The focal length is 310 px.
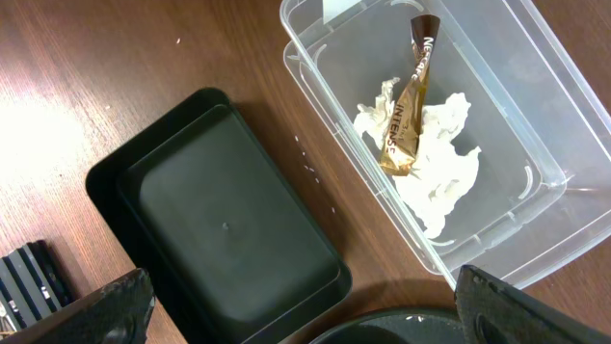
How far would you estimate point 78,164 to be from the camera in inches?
14.96

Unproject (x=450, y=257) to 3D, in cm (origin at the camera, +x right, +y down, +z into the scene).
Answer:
(16.8, 9.9, 35.8)

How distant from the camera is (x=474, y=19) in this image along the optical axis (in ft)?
1.101

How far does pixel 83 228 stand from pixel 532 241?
1.743 feet

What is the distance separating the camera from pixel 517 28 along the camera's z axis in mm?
287

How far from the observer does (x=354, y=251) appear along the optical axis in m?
0.366

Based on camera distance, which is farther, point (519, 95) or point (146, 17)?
point (146, 17)

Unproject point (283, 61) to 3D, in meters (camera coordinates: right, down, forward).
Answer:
(-0.026, -0.132, 0.373)

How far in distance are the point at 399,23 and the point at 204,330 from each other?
1.400ft

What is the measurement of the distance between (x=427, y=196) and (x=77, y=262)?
0.420 m

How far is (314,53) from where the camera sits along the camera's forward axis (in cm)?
36.9

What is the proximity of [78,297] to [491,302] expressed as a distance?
0.455 meters

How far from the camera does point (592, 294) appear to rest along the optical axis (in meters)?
0.356

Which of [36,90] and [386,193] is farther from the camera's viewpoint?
[36,90]

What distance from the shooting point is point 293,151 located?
0.371 m

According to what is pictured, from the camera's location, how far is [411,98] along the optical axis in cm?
33.3

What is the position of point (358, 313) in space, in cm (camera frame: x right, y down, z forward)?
(6.3, 16.6, 36.4)

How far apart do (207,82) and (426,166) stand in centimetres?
27.1

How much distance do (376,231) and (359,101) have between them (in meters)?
0.154

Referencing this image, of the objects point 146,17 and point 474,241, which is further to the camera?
point 146,17

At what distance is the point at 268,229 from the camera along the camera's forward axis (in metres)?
0.367
